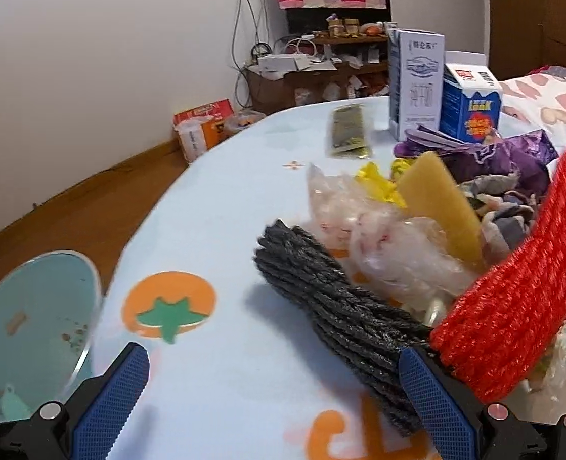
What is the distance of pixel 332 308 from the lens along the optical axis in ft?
0.430

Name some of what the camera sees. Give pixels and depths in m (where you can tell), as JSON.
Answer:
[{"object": "yellow slab", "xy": [445, 205], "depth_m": 0.138}, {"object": "red mesh net", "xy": [541, 276]}, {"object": "pale blue round bin", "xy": [20, 337], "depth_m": 0.254}, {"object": "pale printed tablecloth", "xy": [232, 433], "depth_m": 0.117}]

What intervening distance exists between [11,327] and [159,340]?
26.4 cm

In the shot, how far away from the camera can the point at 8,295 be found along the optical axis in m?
0.242

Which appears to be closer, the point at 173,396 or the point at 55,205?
the point at 173,396

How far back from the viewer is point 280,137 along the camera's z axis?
34.5cm

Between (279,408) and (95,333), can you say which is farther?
(95,333)

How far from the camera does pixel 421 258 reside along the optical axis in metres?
0.130

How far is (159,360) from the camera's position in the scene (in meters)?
0.147

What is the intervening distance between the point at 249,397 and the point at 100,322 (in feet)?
0.390

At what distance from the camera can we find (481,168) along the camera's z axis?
18.2 cm

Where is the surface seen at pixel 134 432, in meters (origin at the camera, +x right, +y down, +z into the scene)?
(-0.073, 0.098, 0.116)

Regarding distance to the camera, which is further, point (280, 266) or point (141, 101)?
point (141, 101)

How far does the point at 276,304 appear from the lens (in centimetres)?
17.4

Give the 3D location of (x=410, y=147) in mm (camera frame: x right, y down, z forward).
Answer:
(103, -69, 234)

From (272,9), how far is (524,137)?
2.066 meters

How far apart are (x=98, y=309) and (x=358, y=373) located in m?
0.178

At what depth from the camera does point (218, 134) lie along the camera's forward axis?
163.3cm
